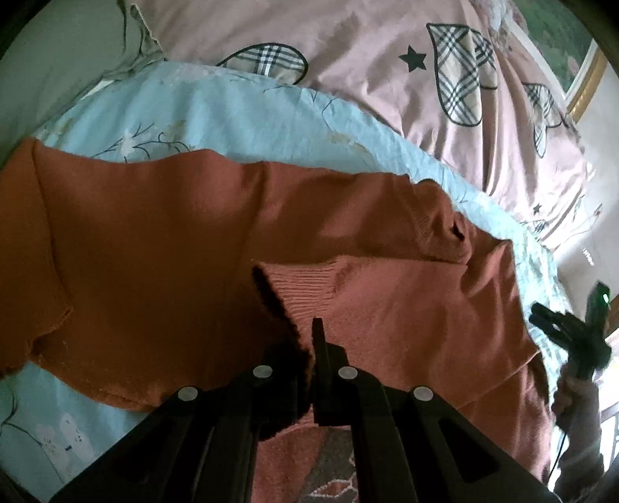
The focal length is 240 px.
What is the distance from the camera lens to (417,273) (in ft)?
0.728

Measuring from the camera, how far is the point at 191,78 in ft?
0.797

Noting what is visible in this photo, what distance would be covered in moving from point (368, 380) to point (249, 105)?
0.986 ft

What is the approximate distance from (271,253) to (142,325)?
0.095 m

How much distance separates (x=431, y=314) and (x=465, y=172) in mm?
388

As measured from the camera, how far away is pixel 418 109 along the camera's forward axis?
13.52 inches

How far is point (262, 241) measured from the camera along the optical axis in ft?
0.544

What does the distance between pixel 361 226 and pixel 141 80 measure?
345 mm

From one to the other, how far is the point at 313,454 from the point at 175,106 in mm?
338

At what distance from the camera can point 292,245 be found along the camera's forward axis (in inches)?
6.86

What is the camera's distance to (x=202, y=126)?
0.686 ft

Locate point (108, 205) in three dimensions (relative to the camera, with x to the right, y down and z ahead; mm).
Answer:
(-145, -35, 131)

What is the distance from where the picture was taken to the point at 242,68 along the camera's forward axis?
0.306 meters

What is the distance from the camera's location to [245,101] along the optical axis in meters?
0.254

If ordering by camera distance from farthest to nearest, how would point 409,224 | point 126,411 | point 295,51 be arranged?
point 295,51 > point 409,224 > point 126,411

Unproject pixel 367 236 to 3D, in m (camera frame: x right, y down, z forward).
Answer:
(0.053, -0.014, 0.216)

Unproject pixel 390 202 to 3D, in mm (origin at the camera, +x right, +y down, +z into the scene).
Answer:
(85, -52, 244)

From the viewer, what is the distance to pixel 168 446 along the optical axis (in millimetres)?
41

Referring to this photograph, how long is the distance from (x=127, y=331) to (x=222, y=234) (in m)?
0.088

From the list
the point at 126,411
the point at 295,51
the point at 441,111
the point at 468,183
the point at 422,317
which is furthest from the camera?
the point at 468,183

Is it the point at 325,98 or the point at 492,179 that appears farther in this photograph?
the point at 492,179

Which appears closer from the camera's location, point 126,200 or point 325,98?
point 126,200

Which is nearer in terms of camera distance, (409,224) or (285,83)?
(409,224)
